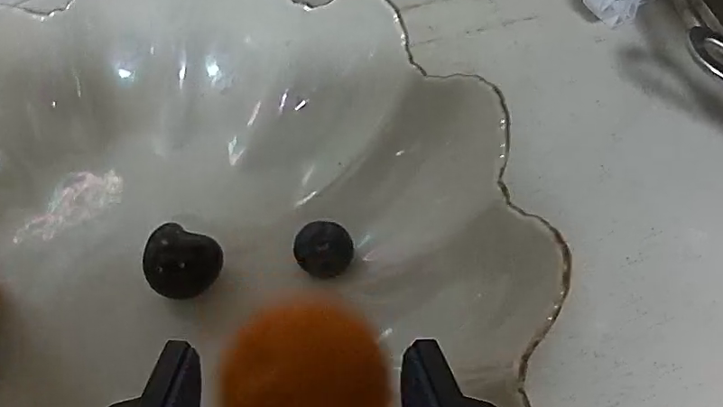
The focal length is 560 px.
depth from camera for the dark berry at 180,262
Report lengths in cm.
=> approximately 19.7 cm
For a two-finger grasp, how wide is the dark berry at 180,262 in cm?
=> approximately 2.9 cm
